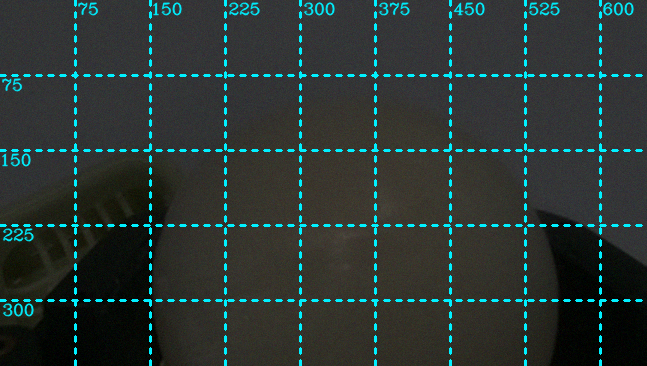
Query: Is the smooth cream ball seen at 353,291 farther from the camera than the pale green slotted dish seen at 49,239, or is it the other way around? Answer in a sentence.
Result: The pale green slotted dish is the farther one.
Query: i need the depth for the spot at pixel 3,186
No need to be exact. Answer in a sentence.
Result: It's 0.21 m away.
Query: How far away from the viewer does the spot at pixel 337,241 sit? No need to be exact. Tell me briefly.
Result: Somewhere near 0.07 m.
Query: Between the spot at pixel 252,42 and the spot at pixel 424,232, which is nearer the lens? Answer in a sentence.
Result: The spot at pixel 424,232 sits closer.
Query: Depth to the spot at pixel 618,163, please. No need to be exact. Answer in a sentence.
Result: It's 0.23 m away.
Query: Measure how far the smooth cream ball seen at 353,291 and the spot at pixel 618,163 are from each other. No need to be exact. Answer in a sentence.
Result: They're about 0.21 m apart.
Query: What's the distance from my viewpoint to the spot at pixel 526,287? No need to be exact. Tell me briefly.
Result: Approximately 0.07 m.
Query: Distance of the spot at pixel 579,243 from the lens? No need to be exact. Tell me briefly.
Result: Estimated at 0.09 m.
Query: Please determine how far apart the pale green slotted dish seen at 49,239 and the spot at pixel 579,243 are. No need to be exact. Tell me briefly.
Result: Just about 0.17 m.
